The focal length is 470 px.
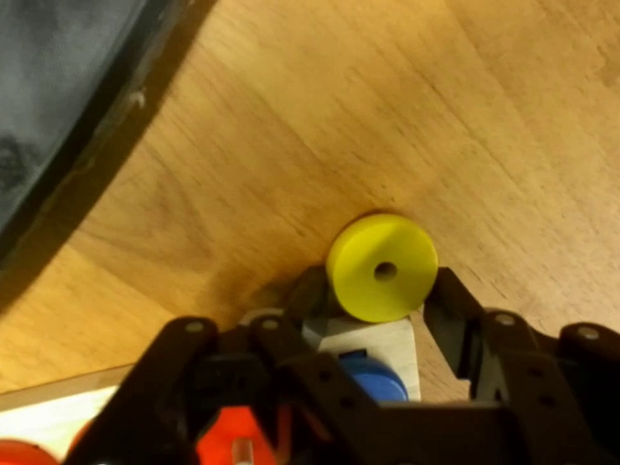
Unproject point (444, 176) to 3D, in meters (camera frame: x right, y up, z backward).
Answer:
(0.046, 0.019, -0.165)

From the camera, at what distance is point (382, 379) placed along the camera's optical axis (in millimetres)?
160

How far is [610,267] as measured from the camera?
188 millimetres

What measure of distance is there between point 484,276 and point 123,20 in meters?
0.147

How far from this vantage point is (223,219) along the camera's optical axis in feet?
0.515

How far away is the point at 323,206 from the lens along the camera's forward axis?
0.161 m

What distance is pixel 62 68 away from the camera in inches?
3.90

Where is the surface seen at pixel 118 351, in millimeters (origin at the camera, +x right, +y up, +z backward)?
(-68, -42, -166)

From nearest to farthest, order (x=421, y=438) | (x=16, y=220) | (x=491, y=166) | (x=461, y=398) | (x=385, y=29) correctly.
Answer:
(x=421, y=438), (x=16, y=220), (x=385, y=29), (x=491, y=166), (x=461, y=398)

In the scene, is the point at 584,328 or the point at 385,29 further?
the point at 385,29

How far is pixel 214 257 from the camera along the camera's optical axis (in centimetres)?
16.1

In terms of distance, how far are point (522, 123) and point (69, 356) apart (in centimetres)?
17.6

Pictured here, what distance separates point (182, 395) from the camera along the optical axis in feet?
0.309

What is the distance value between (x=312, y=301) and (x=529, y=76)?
102 mm

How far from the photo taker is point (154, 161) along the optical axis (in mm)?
147

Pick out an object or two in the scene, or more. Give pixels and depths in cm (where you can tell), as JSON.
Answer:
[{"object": "curved black track", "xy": [24, 130], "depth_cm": 10.0}, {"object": "blue disc", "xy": [370, 380]}, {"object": "yellow disc", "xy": [385, 250], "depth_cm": 15.5}, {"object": "pale peg board", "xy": [397, 340], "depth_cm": 16.9}, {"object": "red disc", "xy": [236, 435]}]

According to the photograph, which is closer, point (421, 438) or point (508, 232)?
point (421, 438)
